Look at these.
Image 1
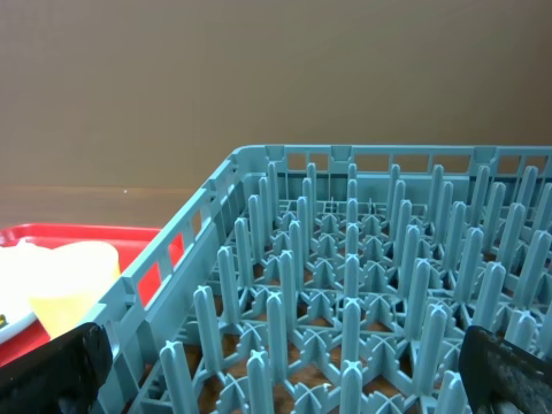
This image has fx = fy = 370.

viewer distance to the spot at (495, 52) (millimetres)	513
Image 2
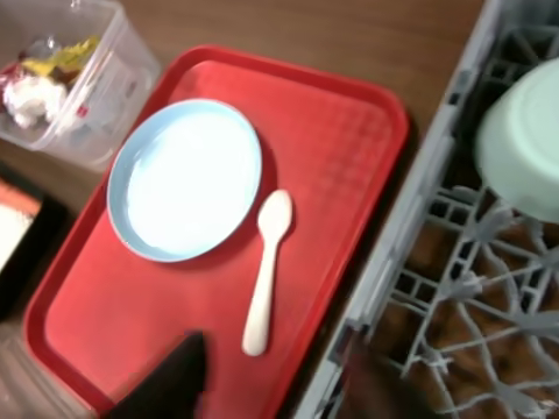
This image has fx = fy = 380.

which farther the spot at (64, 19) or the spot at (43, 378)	spot at (64, 19)
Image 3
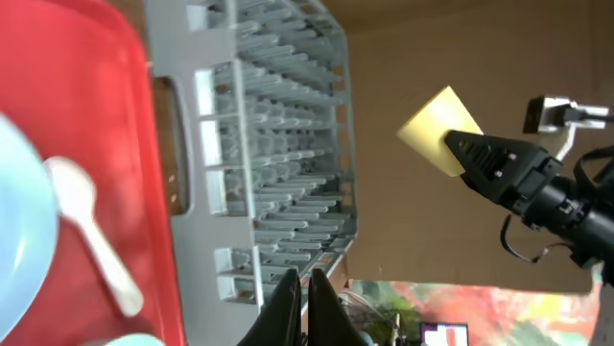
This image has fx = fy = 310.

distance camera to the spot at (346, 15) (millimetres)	825
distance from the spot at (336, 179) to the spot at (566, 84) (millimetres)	601
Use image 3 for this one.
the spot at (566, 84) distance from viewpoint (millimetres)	742
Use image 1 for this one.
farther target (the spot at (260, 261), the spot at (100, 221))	spot at (100, 221)
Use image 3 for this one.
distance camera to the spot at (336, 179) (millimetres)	735
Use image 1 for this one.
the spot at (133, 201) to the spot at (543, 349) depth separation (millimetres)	328
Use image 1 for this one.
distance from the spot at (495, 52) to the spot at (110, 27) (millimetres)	575
